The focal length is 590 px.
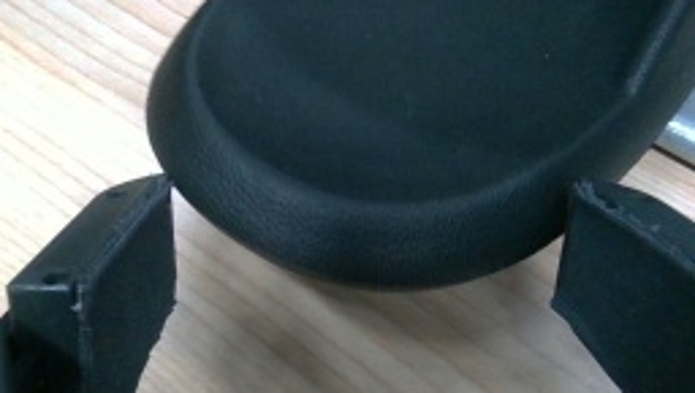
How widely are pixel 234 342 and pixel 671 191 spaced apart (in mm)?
113

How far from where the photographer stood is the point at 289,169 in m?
0.096

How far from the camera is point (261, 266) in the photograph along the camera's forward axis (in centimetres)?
13.2

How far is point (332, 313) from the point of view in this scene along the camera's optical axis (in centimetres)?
12.7

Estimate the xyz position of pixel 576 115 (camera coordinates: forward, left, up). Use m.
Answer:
(0.103, -0.039, 0.014)

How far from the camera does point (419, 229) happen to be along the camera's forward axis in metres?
0.089

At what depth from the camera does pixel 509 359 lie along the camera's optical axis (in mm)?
126

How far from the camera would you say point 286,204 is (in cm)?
9.2

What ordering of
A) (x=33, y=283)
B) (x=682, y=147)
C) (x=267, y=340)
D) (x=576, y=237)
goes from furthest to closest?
(x=682, y=147), (x=267, y=340), (x=576, y=237), (x=33, y=283)

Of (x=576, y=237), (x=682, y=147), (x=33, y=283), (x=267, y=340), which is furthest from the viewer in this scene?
(x=682, y=147)

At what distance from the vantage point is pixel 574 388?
0.407 ft

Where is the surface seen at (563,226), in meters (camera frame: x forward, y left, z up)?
(0.096, -0.034, -0.005)

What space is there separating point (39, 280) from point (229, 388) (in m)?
0.063

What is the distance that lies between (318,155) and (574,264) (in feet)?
0.141

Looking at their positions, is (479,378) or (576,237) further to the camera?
(479,378)

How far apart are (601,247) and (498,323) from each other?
0.050 meters

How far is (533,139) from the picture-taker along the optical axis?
10.1 cm

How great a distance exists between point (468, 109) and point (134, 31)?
10.6cm

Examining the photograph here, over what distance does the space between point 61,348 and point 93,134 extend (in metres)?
0.095

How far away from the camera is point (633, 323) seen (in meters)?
0.079

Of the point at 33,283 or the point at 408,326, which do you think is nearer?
the point at 33,283

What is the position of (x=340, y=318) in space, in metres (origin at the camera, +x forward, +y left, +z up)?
(0.127, 0.002, -0.026)

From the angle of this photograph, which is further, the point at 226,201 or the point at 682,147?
the point at 682,147
